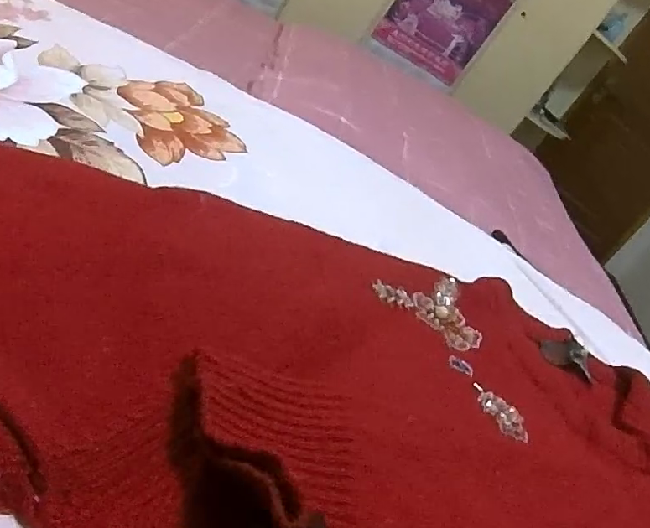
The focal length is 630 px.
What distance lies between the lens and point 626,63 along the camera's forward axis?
105.61 inches

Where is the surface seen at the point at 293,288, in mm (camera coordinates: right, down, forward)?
(-12, 9, 231)

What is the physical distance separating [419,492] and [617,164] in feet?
11.22

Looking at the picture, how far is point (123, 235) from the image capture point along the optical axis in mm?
202

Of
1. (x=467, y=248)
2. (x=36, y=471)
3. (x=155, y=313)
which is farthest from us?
(x=467, y=248)

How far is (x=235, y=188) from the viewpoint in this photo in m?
0.29

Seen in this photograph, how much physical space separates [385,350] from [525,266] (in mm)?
221

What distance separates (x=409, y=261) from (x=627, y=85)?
3134mm

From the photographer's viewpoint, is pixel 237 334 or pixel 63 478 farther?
pixel 237 334

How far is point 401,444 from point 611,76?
3.20 metres

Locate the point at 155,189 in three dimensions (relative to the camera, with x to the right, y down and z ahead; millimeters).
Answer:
(-64, -30, 236)

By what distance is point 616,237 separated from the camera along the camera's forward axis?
341.4 centimetres

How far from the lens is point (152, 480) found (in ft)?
0.46

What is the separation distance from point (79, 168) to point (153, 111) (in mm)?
88

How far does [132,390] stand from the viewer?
0.522 feet

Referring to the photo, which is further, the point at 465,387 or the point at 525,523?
the point at 465,387

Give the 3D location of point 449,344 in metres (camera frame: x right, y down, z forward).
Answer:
(0.056, 0.035, 0.277)

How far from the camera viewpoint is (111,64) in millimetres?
324

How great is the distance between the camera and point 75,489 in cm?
12.9

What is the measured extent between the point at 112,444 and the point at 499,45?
256.1cm

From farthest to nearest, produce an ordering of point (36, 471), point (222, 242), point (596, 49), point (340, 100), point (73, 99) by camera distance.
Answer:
point (596, 49)
point (340, 100)
point (73, 99)
point (222, 242)
point (36, 471)

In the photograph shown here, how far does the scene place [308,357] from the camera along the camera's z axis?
21.2 centimetres

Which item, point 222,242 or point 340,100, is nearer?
point 222,242
